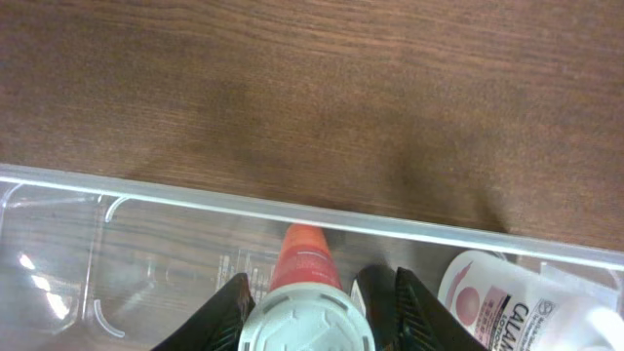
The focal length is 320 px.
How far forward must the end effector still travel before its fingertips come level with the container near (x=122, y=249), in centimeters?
10.6 centimeters.
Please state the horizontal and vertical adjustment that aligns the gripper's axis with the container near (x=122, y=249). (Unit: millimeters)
Move the gripper 131 millimeters to the left and 68 millimeters down.
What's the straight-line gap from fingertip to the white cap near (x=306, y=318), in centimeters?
Around 2.3 centimeters, I'd say.
